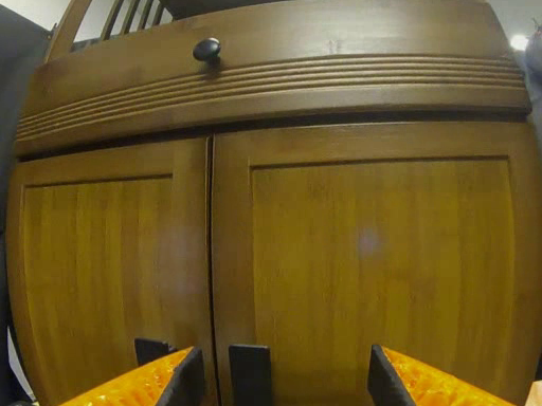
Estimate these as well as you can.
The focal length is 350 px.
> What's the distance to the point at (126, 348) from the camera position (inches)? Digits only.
10.4
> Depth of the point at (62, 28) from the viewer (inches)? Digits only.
15.3
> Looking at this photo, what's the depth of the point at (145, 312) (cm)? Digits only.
26.5
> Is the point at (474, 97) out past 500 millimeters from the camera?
No
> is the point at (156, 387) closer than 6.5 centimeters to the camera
No
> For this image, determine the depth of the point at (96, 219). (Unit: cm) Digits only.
28.9
